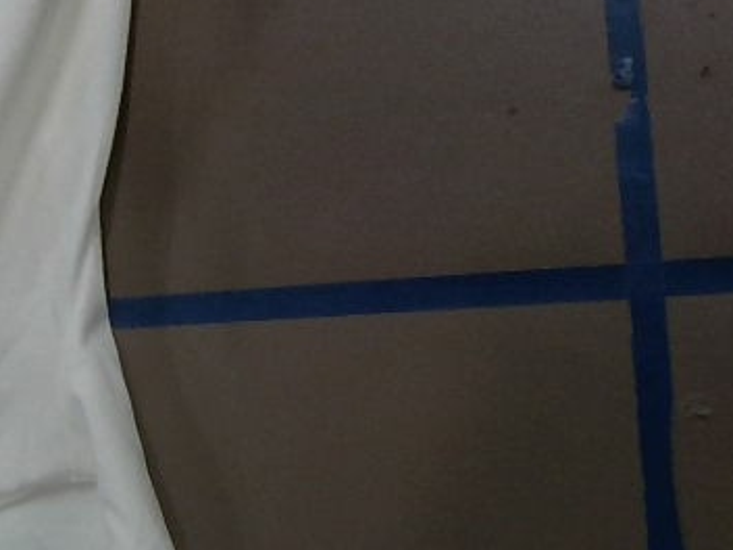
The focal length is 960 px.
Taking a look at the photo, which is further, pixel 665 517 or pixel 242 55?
pixel 242 55

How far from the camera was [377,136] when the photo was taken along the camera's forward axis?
0.29 meters

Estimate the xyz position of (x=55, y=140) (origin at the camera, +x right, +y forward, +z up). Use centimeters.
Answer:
(-10.2, 31.3, 4.4)

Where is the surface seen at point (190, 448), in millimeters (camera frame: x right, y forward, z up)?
(-54, 300, -53)

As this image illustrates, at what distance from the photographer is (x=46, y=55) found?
30.4 centimetres

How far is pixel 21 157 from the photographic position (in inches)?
12.25

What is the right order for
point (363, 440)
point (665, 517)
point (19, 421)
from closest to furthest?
1. point (665, 517)
2. point (363, 440)
3. point (19, 421)

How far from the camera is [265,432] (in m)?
0.29

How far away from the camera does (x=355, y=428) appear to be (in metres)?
0.29

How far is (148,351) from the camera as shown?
305 millimetres

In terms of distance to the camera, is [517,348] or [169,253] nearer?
[517,348]

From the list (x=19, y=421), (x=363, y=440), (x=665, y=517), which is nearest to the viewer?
(x=665, y=517)

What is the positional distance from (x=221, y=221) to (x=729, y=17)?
0.527 ft

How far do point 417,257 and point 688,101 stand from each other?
0.290 feet

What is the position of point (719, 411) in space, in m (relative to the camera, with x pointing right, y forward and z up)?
(0.096, 0.264, -0.037)

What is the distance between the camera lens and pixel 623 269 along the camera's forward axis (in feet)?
0.89

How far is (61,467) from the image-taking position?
305 millimetres

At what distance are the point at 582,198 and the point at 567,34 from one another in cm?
4.8

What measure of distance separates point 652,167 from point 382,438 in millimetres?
110

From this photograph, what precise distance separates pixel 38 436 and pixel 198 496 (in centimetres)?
5.5

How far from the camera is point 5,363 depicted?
309 millimetres

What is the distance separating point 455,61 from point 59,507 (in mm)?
184
